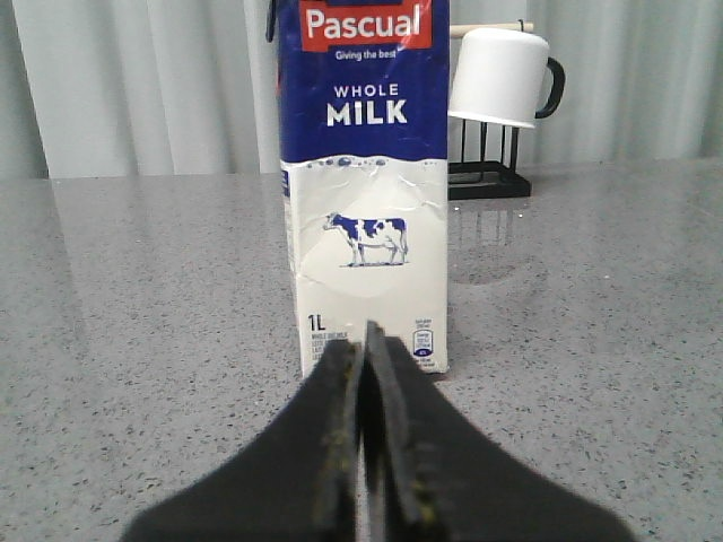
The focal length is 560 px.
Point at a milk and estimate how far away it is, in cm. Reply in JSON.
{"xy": [365, 64], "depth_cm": 23.8}
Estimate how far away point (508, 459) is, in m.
0.068
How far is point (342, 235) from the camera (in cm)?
25.7
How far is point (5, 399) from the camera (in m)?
0.286
